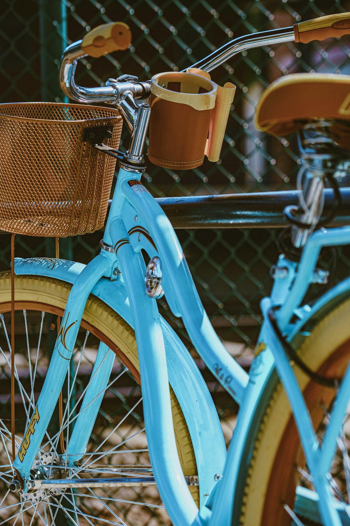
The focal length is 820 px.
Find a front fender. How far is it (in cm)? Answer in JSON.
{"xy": [176, 367], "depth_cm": 129.1}
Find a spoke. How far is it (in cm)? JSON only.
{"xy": [70, 395], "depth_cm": 147.9}
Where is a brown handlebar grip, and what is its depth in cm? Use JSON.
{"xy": [106, 39], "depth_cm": 107.4}
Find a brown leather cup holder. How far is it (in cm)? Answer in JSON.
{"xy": [187, 118], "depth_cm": 122.8}
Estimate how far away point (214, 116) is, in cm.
128.4
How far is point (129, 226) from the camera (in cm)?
126.9
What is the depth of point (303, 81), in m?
0.993
